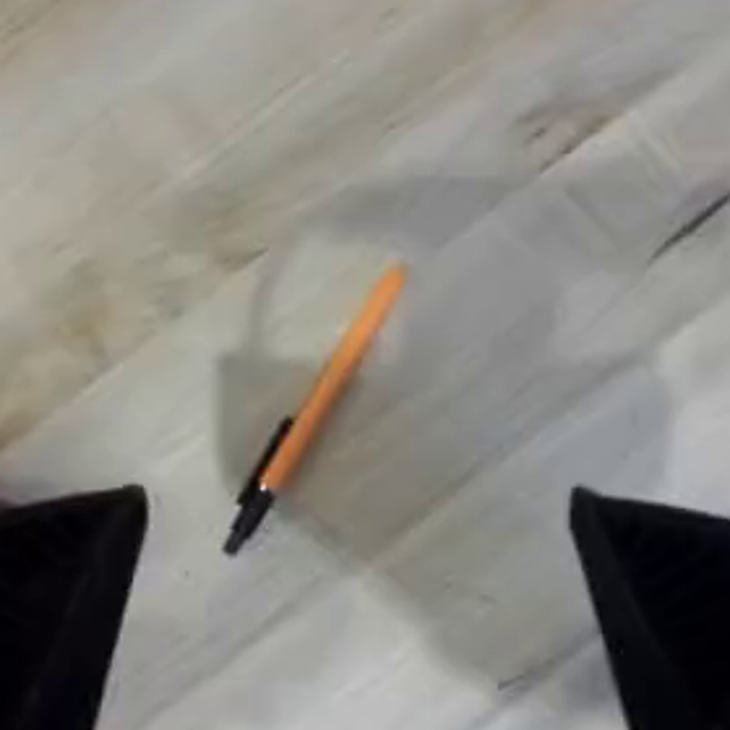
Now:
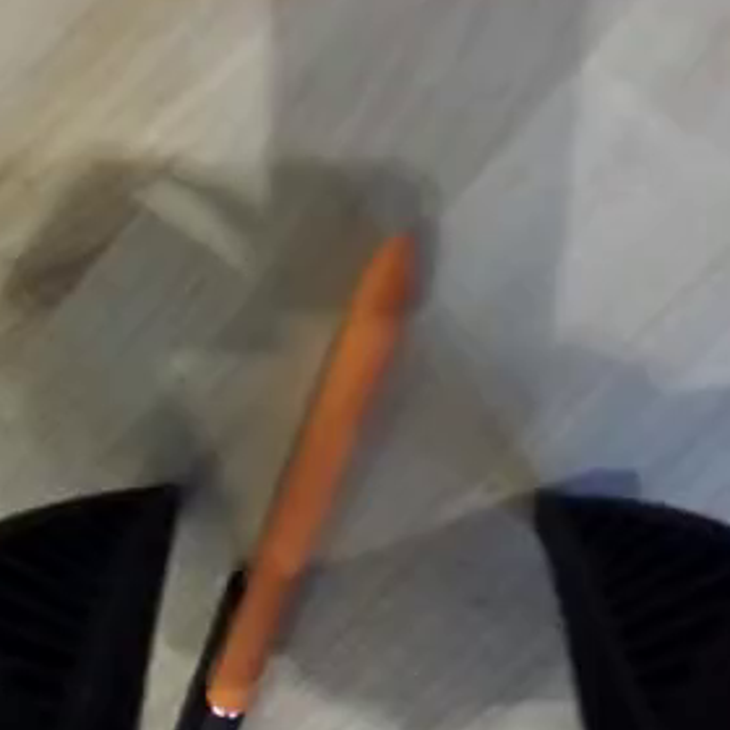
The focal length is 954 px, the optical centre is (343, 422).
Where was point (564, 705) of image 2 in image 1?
[442, 531]
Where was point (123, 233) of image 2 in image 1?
[277, 248]
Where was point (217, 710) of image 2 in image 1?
[264, 487]
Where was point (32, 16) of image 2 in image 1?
[263, 150]
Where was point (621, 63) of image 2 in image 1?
[506, 215]
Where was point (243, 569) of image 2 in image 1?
[292, 420]
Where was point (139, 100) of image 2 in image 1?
[298, 191]
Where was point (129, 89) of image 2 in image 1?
[295, 186]
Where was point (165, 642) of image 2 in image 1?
[243, 453]
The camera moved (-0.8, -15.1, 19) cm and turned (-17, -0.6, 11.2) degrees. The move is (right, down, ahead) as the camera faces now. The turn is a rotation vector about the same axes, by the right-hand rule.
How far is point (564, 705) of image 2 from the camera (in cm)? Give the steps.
Match in image 1: (442, 531)
Lens distortion: small
Without the rotation = (442, 531) rotated by (17, 0.6, -11.2) degrees = (445, 224)
Parallax in y = 224 - 705 = -481 px
Pixels from centre = 224 - 422 = -198 px
Depth = (focal length * move down - pixels from centre * move ahead) / parallax = (954 * (-15.1) - (-198) * 19) / (-481) = (-14405.4 - (-3762)) / (-481) = -10643.4 / (-481) = 22.1 cm
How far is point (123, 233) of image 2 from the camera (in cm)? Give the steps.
Match in image 1: (277, 248)
Lens distortion: small
Without the rotation = (277, 248) rotated by (17, 0.6, -11.2) degrees = (215, -51)
Parallax in y = -51 - 233 = -284 px
Pixels from centre = -51 - 422 = -473 px
Depth = (focal length * move down - pixels from centre * move ahead) / parallax = (954 * (-15.1) - (-473) * 19) / (-284) = (-14405.4 - (-8987)) / (-284) = -5418.4 / (-284) = 19.1 cm
